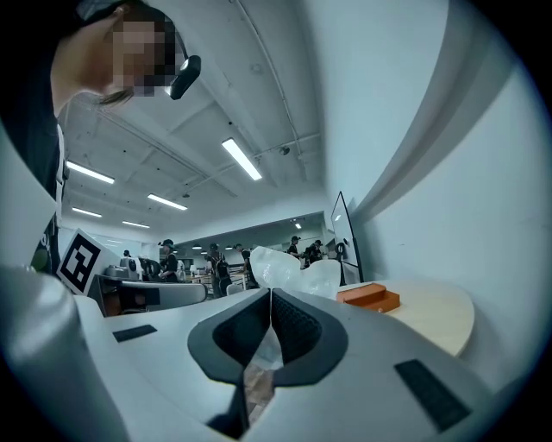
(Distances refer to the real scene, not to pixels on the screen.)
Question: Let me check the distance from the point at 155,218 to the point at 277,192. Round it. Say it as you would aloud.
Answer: Twenty feet.

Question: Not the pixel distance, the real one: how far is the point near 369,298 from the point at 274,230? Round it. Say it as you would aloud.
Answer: Seventeen feet.

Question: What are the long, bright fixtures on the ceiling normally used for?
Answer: They are used to light up the room.

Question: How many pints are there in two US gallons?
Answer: There are 16 pints in two US gallons.

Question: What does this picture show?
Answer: A fisheye view past a gripper's dark jaws shows a pale table with an orange object and something whitish and translucent on it, a person leaning in at the upper left, and more people in a large room behind.

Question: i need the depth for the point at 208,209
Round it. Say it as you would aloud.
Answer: Fifteen feet.

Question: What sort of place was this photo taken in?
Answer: A large indoor workspace

